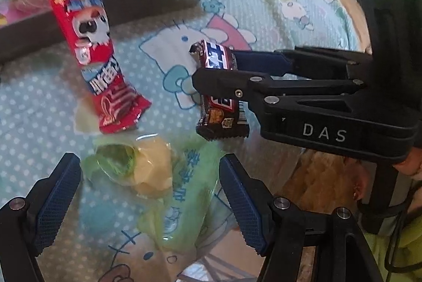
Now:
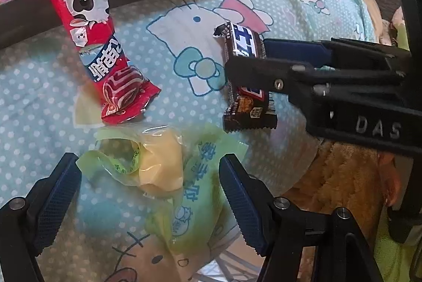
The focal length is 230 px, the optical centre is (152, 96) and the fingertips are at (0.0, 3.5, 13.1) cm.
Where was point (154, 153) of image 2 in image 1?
[147, 155]
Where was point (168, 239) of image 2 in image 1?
[158, 236]
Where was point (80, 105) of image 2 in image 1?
[80, 115]
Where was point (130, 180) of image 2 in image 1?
[125, 181]
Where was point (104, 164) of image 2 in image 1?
[101, 166]
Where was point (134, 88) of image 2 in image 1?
[128, 101]
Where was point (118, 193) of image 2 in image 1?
[114, 194]
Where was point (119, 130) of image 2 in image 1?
[115, 138]
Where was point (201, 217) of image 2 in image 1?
[189, 216]
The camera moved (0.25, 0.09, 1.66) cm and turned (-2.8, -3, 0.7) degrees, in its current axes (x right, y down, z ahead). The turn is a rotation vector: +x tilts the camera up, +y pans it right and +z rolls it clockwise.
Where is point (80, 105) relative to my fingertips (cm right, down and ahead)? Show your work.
Match in image 1: (80, 115)
Lens distortion: small
With the camera's turn undone = (80, 115) rotated by (2.8, 3, -0.7) degrees = (93, 104)
Disparity in x = 93 - 80 = 13 px
Pixels from centre = 93 - 152 = -59 px
Depth = (focal length · move right - pixels from centre · move ahead) / disparity = (230 · 0.25 - (-59) · 1.66) / 13 = (57.5 - (-97.94)) / 13 = 155.44 / 13 = 12.0 cm
Right of the camera = (x - centre x) · depth / focal length = (80 - 152) · 12.0 / 230 = -3.8 cm
Down from the camera = (y - centre y) · depth / focal length = (105 - 96) · 12.0 / 230 = 0.5 cm
From the fingertips = (right, down, depth) - fingertips = (-3.8, 0.5, 12.0) - (0.0, 3.5, 13.1) = (-3.8, -3.0, -1.1) cm
Between the fingers? no
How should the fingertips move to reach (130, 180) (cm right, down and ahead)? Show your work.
Match in image 1: (125, 181)
Lens distortion: too large to triangulate
Estimated depth ≈ 11.1 cm
Right of the camera ≈ -1.1 cm
Down from the camera ≈ 4.3 cm
From the fingertips = (right, down, depth) - fingertips = (-1.1, 4.3, 11.1) - (0.0, 3.5, 13.1) = (-1.1, 0.8, -2.0) cm
Between the fingers? yes
